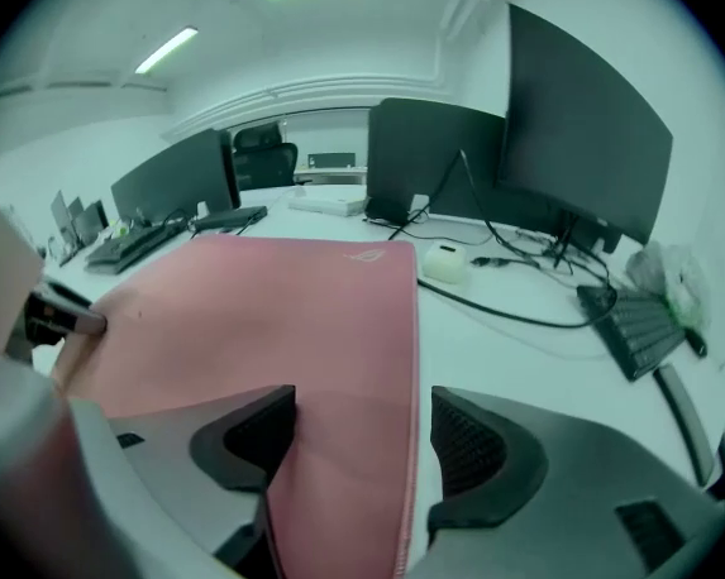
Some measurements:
How far away does the spot at pixel (228, 357) sit from the point where this was shot? Measure in centimetres. Round it. Number only.
=> 13
Work out how far the white mouse @ (446, 266) is from the camera's viewpoint. Measure in centimetres. Round it. Number only.
=> 21
Which is the more faraway one, the spot at pixel (514, 393) or the spot at pixel (323, 234)?
=> spot at pixel (323, 234)
How much distance separates the camera from the spot at pixel (361, 372)? Measure in centimetres. Round it. Number only.
=> 13
